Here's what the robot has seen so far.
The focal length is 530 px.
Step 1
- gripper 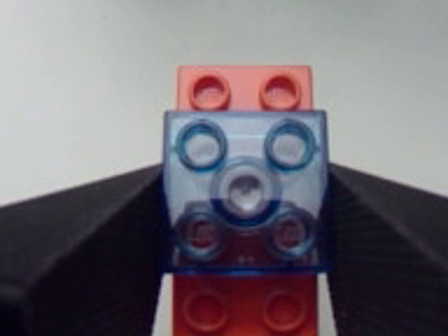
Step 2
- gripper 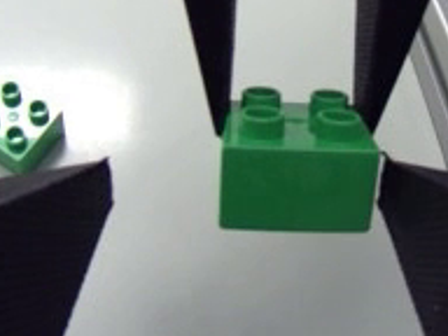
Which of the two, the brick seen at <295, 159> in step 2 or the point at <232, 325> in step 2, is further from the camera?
The point at <232, 325> in step 2
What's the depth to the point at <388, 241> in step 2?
9.6 inches
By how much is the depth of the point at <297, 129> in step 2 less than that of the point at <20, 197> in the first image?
2.6 inches
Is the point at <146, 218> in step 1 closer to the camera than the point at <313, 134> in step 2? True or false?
True
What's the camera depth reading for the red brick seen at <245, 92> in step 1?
4.7 inches
